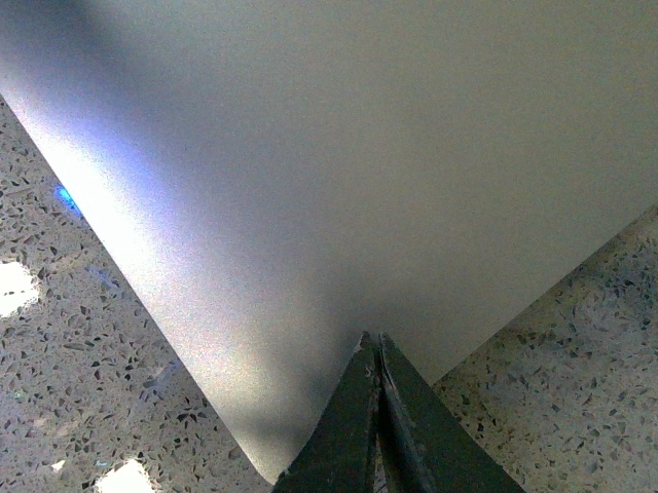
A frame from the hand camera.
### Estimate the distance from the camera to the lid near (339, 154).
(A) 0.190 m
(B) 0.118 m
(B)

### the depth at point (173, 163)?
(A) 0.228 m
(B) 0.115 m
(B)

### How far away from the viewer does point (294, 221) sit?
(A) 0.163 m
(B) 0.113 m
(B)

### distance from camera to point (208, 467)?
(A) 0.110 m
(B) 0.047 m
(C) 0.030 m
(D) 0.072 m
(A)

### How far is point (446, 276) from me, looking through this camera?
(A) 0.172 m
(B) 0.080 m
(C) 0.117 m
(C)

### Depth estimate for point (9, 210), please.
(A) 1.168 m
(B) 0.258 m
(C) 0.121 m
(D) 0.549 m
(C)

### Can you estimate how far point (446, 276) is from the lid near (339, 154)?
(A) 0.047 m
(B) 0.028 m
(A)

